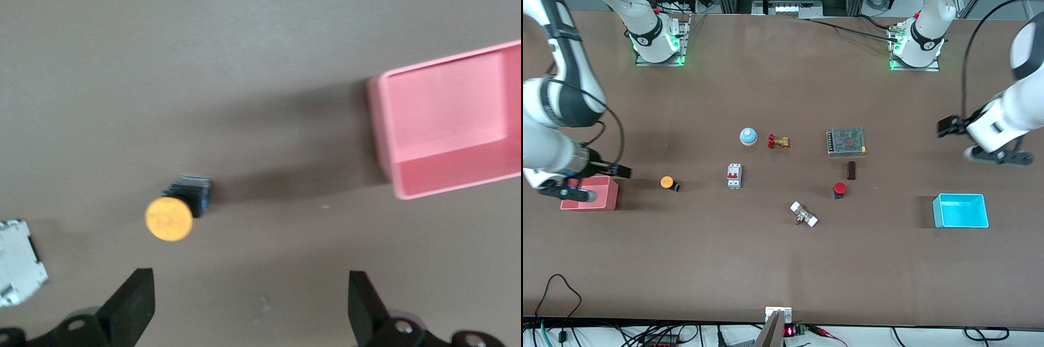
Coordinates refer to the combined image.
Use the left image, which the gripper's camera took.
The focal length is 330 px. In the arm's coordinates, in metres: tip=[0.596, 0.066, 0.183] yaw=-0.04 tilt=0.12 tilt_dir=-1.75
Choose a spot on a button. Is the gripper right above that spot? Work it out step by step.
Button: pixel (167, 219)
Spot straight below the gripper: (267, 173)
Gap right in the image ≈ -0.081 m
Gap up in the image ≈ -0.016 m
Image right, in the arm's axes = (cos(yaw), sin(yaw)) = (cos(-0.04), sin(-0.04)) = (0.999, -0.040)
Image up, in the arm's axes = (-sin(yaw), cos(yaw)) = (0.040, 0.999)
Move = gap right × image right + gap up × image up = -0.081 × (0.999, -0.040) + (-0.016) × (0.040, 0.999) = (-0.082, -0.013) m
Goal = tip + move = (0.596, 0.066) + (-0.082, -0.013) = (0.514, 0.053) m
Distance to move = √((-0.082)² + (-0.013)²) = 0.083 m
Lined up (within 0.02 m)? 0.083 ≥ 0.02, so no
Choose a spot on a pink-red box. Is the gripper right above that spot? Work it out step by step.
Pink-red box: pixel (462, 119)
Spot straight below the gripper: (267, 173)
Gap right in the image ≈ 0.199 m
Gap up in the image ≈ 0.057 m
Image right, in the arm's axes = (cos(yaw), sin(yaw)) = (cos(-0.04), sin(-0.04)) = (0.999, -0.040)
Image up, in the arm's axes = (-sin(yaw), cos(yaw)) = (0.040, 0.999)
Move = gap right × image right + gap up × image up = 0.199 × (0.999, -0.040) + 0.057 × (0.040, 0.999) = (0.201, 0.049) m
Goal = tip + move = (0.596, 0.066) + (0.201, 0.049) = (0.797, 0.115) m
Distance to move = √(0.201² + 0.049²) = 0.207 m
Lined up (within 0.02 m)? 0.207 ≥ 0.02, so no
